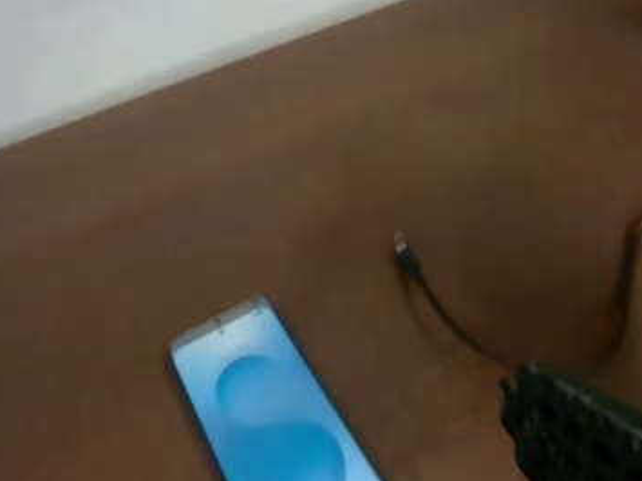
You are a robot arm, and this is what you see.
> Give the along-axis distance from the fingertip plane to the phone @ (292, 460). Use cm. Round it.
about 15 centimeters
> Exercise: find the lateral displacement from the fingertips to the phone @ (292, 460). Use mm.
24 millimeters to the right
